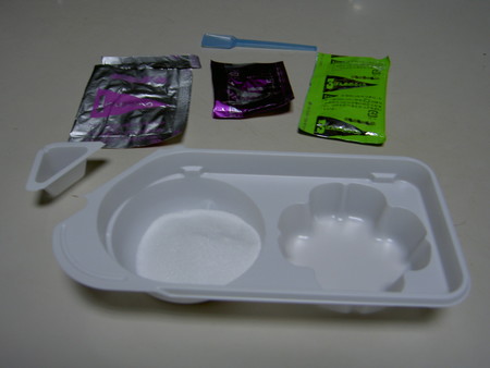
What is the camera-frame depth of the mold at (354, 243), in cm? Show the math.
Edge pixels: (280, 244), (430, 245)
True size parallel to the image plane ≈ 5.8 cm
Size in the image = √((430 − 280)² + (245 − 244)²) = 150 px
Focal length ≈ 480 px
Depth = focal length × true size / size in the image = 480 × 5.8 / 150 = 18.6 cm
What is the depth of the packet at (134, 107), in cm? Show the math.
Edge pixels: (68, 140), (198, 57)
True size parallel to the image plane ≈ 8.8 cm
Size in the image = √((198 − 68)² + (140 − 57)²) = 154 px
Depth = focal length × true size / size in the image = 480 × 8.8 / 154 = 27.4 cm
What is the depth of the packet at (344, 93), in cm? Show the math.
Edge pixels: (344, 55), (344, 141)
True size parallel to the image plane ≈ 5.0 cm
Size in the image = 141 − 55 = 86 px
Depth = focal length × true size / size in the image = 480 × 5.0 / 86 = 27.9 cm
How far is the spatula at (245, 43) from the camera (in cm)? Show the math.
Edge pixels: (201, 40), (317, 50)
True size parallel to the image plane ≈ 7.8 cm
Size in the image = √((317 − 201)² + (50 − 40)²) = 116 px
Depth = focal length × true size / size in the image = 480 × 7.8 / 116 = 32.3 cm
